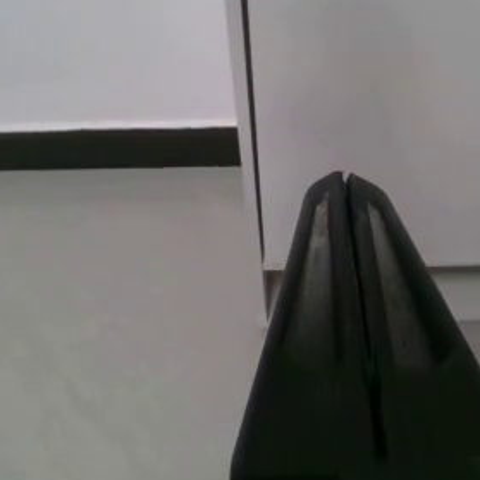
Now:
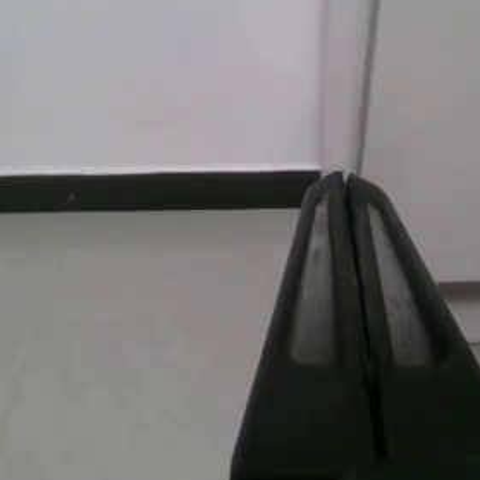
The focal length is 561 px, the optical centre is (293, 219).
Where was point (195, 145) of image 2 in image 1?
[112, 100]
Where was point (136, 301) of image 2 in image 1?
[50, 276]
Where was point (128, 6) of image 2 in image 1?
out of view
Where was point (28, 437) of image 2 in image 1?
out of view
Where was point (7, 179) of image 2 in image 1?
out of view
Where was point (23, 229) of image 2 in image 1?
out of view
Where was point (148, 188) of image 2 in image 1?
[66, 147]
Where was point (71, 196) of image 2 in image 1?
out of view
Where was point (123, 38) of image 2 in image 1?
out of view
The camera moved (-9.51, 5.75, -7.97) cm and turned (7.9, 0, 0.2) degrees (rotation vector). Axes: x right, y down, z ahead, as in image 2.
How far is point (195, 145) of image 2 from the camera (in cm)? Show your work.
Same point in image 1: (112, 100)
Lens distortion: small
With the camera's turn undone = (112, 100) rotated by (-7.9, 0, -0.2) degrees = (115, 180)
Shift in x = 115 - 195 = -80 px
Pixels from centre = 115 - 293 = -178 px
Depth = (focal length * move right - pixels from centre * move ahead) / shift = (561 * (-9.51) - (-178) * (-7.97)) / (-80) = (-5335.11 - 1418.66) / (-80) = -6753.77 / (-80) = 84.4 cm
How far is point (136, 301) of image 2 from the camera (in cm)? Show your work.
Same point in image 1: (50, 276)
Lens distortion: small
With the camera's turn undone = (50, 276) rotated by (-7.9, 0, -0.2) degrees = (44, 357)
Shift in x = 44 - 136 = -92 px
Pixels from centre = 44 - 293 = -249 px
Depth = (focal length * move right - pixels from centre * move ahead) / shift = (561 * (-9.51) - (-249) * (-7.97)) / (-92) = (-5335.11 - 1984.53) / (-92) = -7319.64 / (-92) = 79.6 cm
